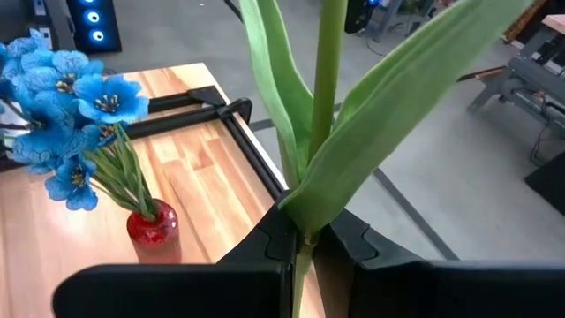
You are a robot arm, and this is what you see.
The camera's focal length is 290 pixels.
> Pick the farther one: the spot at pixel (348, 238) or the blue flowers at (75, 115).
The blue flowers at (75, 115).
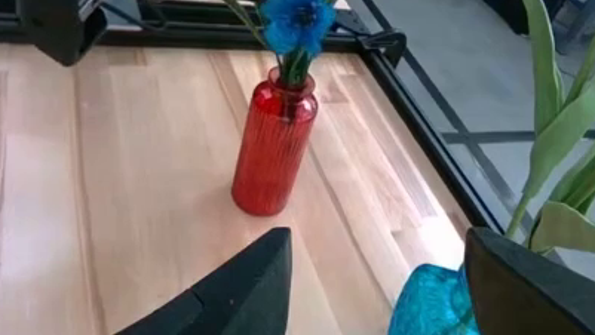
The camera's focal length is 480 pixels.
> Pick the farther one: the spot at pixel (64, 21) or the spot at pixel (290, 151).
The spot at pixel (290, 151).
